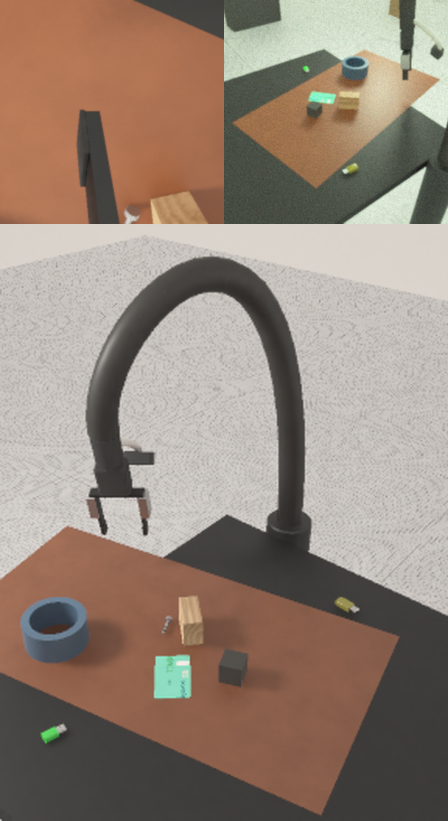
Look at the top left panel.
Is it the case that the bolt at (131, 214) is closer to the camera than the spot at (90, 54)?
No.
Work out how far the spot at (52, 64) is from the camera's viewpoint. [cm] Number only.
18.5
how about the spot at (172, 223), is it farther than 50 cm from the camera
No.
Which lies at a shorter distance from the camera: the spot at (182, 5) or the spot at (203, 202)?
spot at (182, 5)
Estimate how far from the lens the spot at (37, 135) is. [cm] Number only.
21.2
